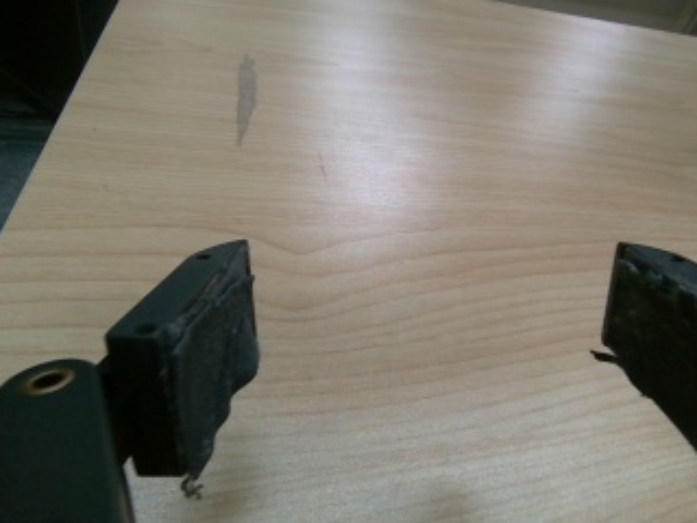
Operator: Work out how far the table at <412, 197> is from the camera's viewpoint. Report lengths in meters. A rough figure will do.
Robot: Approx. 0.20 m.
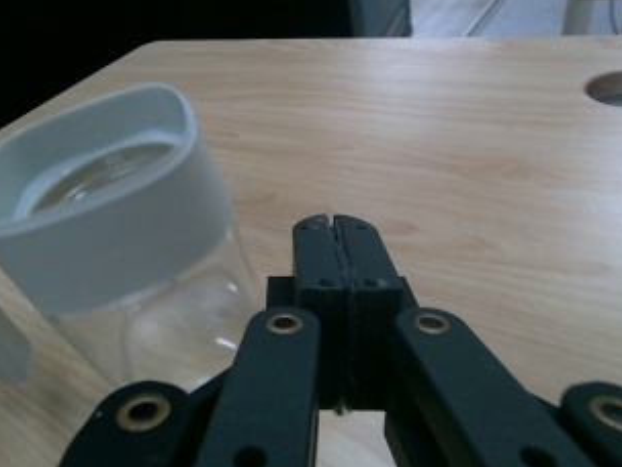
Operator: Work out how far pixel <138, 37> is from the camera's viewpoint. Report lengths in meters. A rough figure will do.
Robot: Approx. 1.19 m.
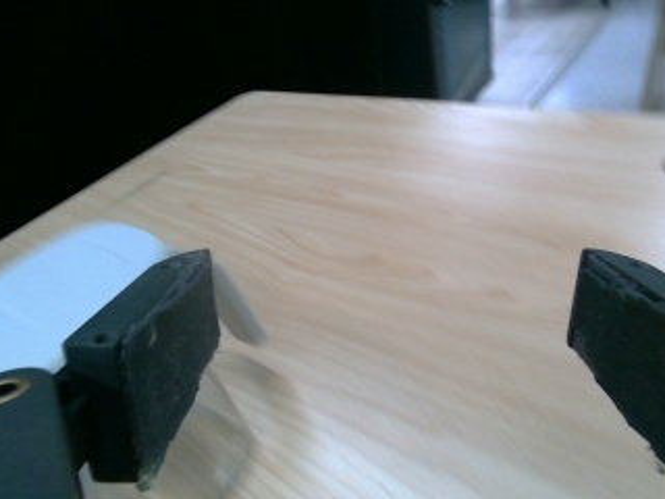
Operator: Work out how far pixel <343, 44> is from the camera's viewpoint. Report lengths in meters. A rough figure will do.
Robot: Approx. 1.31 m.
